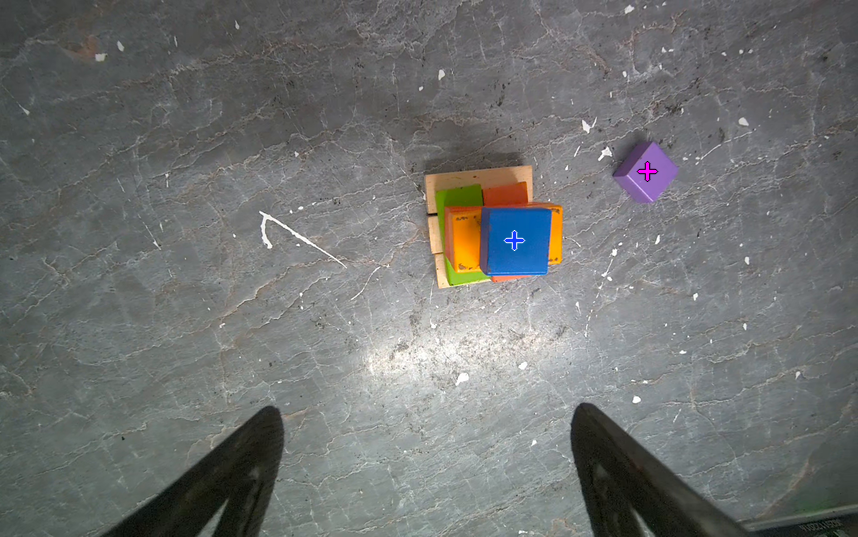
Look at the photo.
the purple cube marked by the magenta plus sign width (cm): 3.5
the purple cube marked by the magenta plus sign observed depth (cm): 21.5
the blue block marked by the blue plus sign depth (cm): 14.0
